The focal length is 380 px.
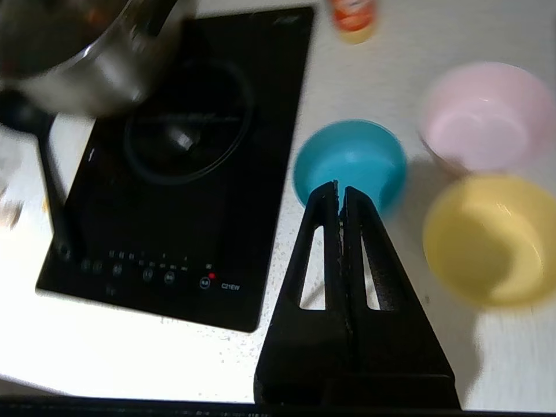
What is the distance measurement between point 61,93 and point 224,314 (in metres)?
0.300

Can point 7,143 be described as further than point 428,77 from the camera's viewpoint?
Yes

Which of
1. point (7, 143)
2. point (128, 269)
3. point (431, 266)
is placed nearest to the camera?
point (431, 266)

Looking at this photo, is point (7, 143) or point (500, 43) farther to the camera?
point (7, 143)

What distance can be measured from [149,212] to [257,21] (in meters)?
0.309

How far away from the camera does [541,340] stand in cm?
31.8

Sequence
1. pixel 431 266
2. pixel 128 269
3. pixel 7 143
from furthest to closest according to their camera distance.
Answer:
pixel 7 143 > pixel 128 269 > pixel 431 266

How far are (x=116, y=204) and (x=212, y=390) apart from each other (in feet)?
0.864

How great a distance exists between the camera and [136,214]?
484 mm

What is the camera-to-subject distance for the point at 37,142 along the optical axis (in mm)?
572

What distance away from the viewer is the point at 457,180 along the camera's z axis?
15.22 inches

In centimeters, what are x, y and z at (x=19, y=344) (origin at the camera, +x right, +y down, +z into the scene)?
(-31.9, 16.9, 47.8)

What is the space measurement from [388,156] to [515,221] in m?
0.136

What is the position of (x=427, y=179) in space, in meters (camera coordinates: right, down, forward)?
(0.160, -0.031, 0.395)

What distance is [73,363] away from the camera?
0.446m

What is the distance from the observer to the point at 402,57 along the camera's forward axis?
1.461 feet

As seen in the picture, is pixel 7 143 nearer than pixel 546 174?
No

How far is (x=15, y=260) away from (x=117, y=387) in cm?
24.6

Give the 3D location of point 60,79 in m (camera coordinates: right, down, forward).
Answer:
(-0.227, -0.136, 0.407)

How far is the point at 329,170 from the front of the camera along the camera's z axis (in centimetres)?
40.8

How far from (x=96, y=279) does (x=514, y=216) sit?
1.549 feet

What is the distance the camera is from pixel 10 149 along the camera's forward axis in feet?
2.021

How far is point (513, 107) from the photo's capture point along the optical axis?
384 millimetres
